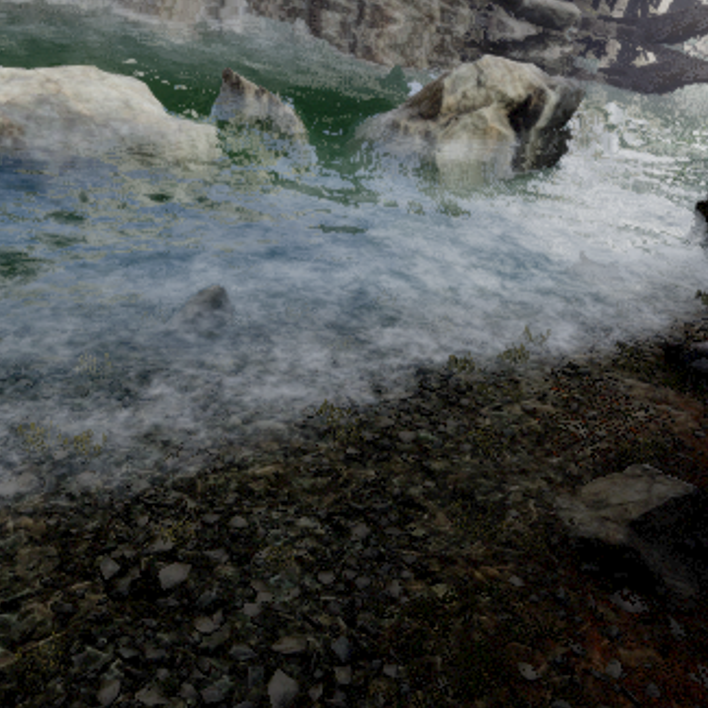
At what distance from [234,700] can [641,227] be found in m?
17.0

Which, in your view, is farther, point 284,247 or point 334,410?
point 284,247

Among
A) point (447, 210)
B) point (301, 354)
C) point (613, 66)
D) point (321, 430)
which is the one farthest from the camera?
point (613, 66)

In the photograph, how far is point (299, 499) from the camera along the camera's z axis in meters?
6.60

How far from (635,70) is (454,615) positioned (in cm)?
5110

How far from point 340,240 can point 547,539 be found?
9959 millimetres

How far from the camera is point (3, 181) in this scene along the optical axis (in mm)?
13198

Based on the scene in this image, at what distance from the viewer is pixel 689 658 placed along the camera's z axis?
4980 millimetres

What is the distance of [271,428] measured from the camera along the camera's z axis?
25.5ft

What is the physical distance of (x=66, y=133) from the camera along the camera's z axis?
14.0 meters

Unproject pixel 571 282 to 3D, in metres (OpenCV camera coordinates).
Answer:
(4.43, -1.47, 14.10)

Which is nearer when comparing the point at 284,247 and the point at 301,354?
the point at 301,354

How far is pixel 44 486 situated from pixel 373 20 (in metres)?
33.8

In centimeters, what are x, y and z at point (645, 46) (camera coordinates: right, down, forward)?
(2284, -2406, 5374)

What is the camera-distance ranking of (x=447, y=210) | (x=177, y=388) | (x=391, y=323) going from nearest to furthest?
(x=177, y=388) → (x=391, y=323) → (x=447, y=210)

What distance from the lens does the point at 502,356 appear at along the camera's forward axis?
995 cm

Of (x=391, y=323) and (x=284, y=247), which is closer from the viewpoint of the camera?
(x=391, y=323)

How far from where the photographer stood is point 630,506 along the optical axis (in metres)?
6.18

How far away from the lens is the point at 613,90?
131 feet

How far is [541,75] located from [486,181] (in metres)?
3.79

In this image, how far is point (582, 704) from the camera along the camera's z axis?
4.62 metres

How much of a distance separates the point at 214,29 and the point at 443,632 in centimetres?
2841

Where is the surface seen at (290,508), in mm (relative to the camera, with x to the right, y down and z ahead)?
(-579, 1419, 6467)
